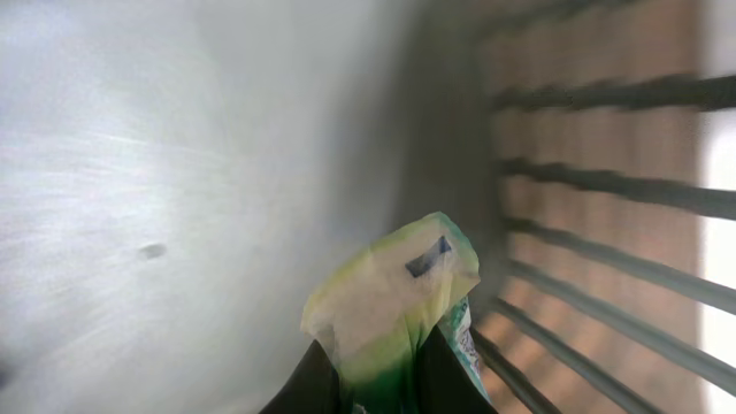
The photo places the spot at x=337, y=140 at a depth of 179 millimeters.
The estimated distance from the spot at x=298, y=79 to the spot at x=557, y=347 is 182 millimeters.
The depth of the spot at x=557, y=347 is 189 millimeters.
